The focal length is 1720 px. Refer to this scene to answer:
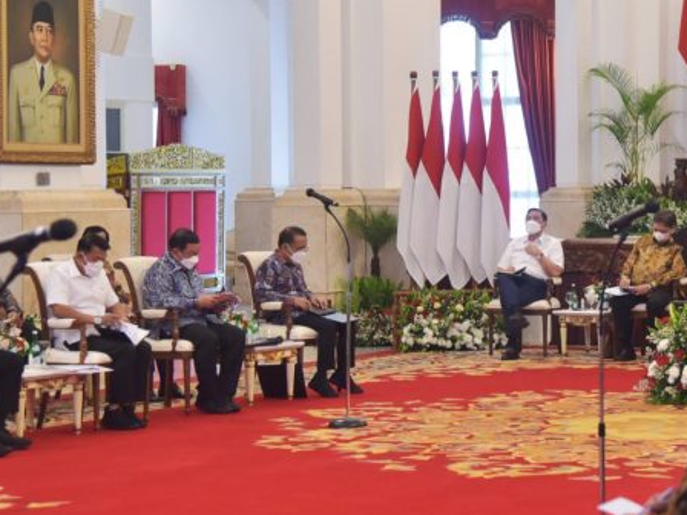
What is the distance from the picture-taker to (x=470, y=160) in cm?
1707

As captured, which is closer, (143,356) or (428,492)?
(428,492)

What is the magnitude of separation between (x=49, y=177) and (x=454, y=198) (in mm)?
4678

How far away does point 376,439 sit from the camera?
10.5 meters

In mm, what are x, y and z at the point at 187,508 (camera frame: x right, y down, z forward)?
(-745, 1201, 8286)

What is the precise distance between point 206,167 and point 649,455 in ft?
40.9

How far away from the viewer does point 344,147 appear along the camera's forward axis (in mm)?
17760

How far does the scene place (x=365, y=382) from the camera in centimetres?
1390

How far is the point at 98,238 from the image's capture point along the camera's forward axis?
1133 cm

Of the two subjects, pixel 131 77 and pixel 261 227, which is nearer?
pixel 261 227

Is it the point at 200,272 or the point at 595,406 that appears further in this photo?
the point at 200,272

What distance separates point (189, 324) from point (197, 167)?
9202 millimetres

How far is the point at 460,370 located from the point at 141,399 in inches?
156

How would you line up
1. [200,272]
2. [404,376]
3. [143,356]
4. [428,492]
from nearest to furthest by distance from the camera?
[428,492] < [143,356] < [404,376] < [200,272]

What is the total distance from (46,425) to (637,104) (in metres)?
10.1

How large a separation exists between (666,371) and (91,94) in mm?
5330

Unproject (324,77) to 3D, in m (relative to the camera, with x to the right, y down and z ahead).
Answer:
(-0.19, -1.82, 17.34)

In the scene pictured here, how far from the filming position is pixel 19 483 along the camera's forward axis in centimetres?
908

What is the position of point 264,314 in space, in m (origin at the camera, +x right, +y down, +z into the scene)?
(-0.60, 0.44, 13.19)

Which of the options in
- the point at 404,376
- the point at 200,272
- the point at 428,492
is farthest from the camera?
the point at 200,272

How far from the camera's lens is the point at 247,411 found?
12169mm

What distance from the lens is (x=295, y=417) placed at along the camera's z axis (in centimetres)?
1173

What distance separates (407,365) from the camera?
15.3 meters
